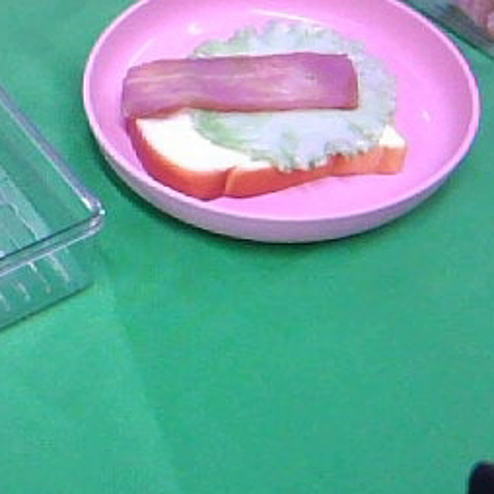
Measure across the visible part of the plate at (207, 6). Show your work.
Real span: about 20.9 cm
Opposite edges: (84, 105), (479, 105)
Apparent span = 479 - 84 = 395 px
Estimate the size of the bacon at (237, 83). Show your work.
Real span: about 12.6 cm
Opposite edges: (124, 89), (357, 78)
Apparent span = sqrt((357 - 124)^2 + (89 - 78)^2) = 233 px
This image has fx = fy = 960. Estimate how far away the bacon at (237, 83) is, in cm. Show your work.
Distance = focal length * real span / apparent span = 960 * 12.6 / 233 = 51.9 cm
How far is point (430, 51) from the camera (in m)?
0.54
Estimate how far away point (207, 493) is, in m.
0.40
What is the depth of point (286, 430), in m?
0.41
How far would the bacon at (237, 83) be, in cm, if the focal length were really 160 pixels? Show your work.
Distance = focal length * real span / apparent span = 160 * 12.6 / 233 = 8.7 cm
